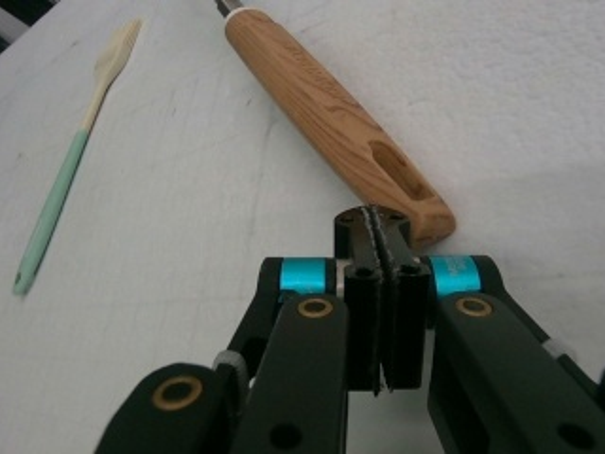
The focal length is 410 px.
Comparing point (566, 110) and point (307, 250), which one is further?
point (307, 250)

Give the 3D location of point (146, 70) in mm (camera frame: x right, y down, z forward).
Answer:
(-99, -99, 266)

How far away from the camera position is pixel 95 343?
0.184 meters

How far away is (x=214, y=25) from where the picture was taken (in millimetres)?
231

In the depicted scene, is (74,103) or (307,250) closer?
(307,250)

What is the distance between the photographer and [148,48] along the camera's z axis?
10.95 inches

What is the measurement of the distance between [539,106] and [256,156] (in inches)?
3.98

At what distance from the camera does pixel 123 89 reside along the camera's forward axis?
0.277 metres

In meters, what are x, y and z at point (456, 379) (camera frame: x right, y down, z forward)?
(0.025, 0.024, 0.064)

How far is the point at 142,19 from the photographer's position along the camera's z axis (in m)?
0.308

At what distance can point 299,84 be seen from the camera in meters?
0.122

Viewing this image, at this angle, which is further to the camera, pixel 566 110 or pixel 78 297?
pixel 78 297

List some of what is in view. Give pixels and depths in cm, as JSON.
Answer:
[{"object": "wooden handle", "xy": [331, 104], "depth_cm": 10.9}]

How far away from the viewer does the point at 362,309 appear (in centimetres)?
7.4

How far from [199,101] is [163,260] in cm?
8.4

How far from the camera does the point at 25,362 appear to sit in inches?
8.51

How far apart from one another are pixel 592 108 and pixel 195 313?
13.6cm

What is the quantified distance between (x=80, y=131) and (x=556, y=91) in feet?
0.916
